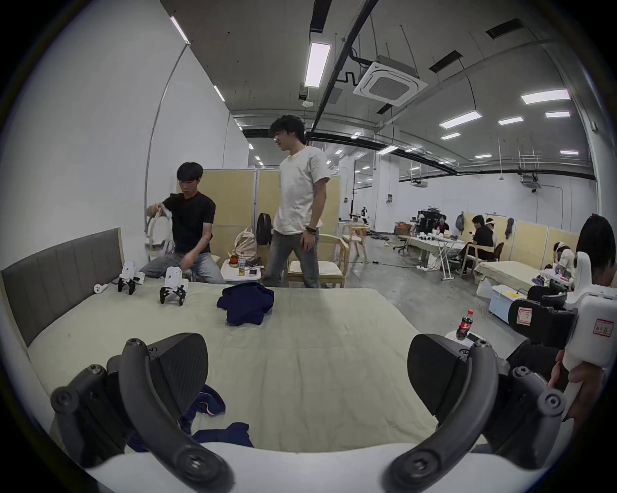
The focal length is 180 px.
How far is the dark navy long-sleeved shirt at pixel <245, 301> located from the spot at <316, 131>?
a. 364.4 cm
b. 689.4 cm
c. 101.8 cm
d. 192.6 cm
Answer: b
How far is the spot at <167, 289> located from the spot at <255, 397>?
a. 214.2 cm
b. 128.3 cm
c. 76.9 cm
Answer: c
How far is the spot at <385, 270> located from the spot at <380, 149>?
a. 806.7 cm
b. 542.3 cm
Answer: b
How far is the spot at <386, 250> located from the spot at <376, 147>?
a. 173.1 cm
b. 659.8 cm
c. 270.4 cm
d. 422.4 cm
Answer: d
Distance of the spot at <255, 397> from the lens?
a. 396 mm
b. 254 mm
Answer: a
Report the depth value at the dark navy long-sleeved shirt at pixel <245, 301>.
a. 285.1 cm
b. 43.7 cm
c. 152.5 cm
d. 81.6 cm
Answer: d
